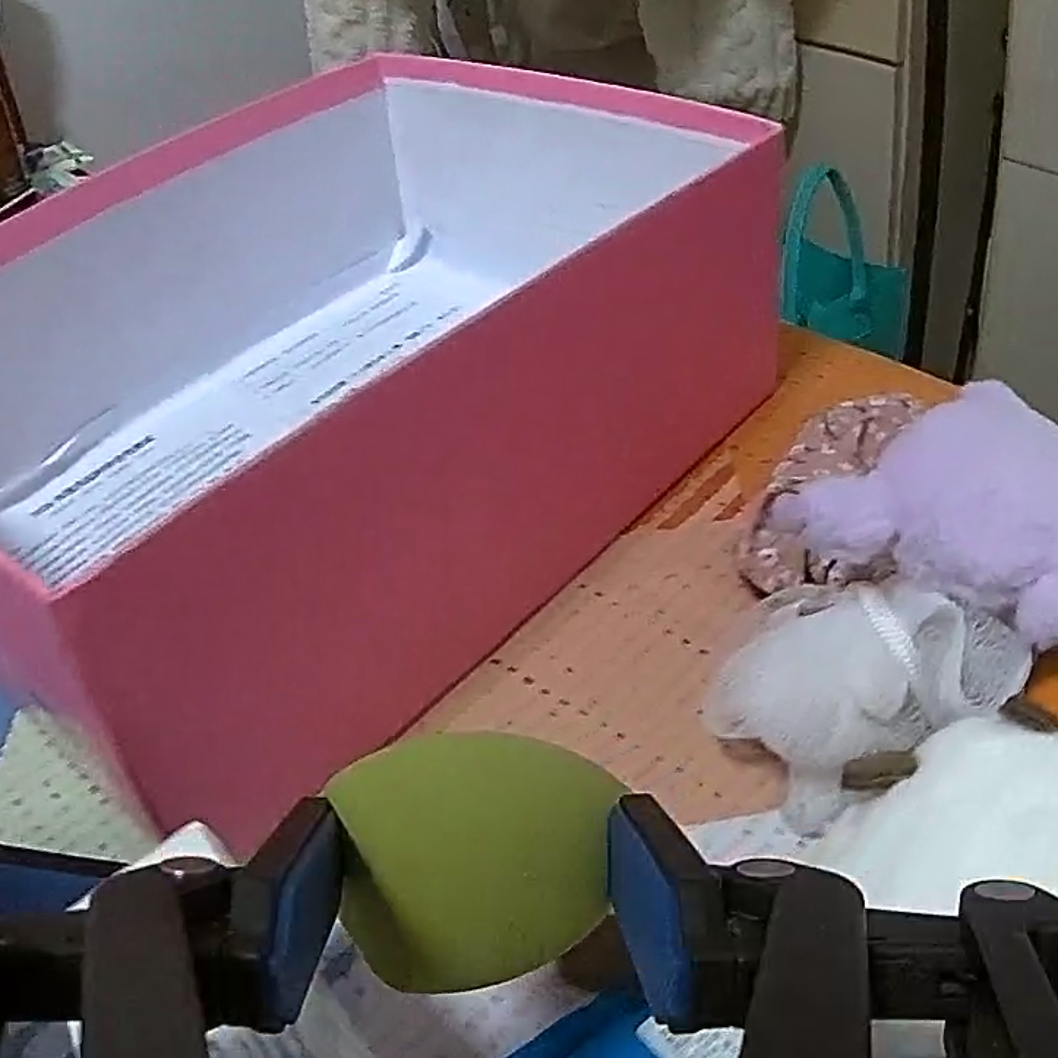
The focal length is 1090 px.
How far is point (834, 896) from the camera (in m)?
0.093
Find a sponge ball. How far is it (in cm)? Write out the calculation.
Pixel: (469, 862)
Edges: (467, 733), (502, 984)
Size in the image = √((502 − 467)² + (984 − 733)²) = 253 px
Physical size ≈ 3.5 cm
Depth = focal length × physical size / size in the image = 1090 × 3.5 / 253 = 15.1 cm
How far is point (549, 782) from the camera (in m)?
0.144
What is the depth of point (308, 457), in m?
0.231
